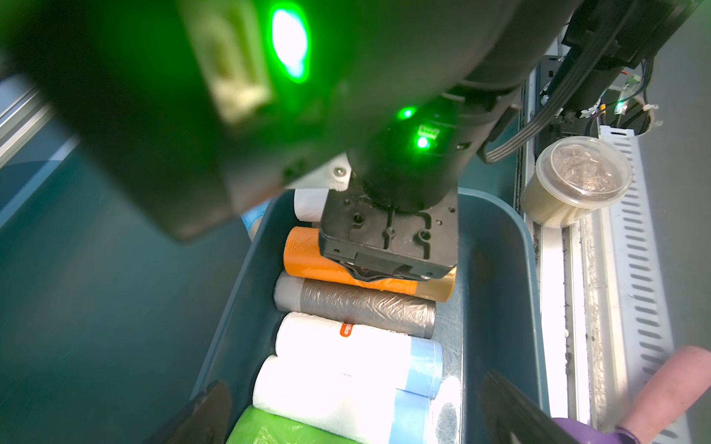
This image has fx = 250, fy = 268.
**Depth-wise, the point at [115, 370] or the point at [373, 216]: which comes first?**
point at [373, 216]

**Depth-wise, the point at [159, 283] or the point at [506, 412]: which comes first?**
point at [506, 412]

**Depth-wise, the point at [289, 267] or the point at [359, 258]: which comes first?**
point at [359, 258]

**Estimate how far from the lens the point at [262, 227] is. I need it in centimetres. Round it. Number only.**
24

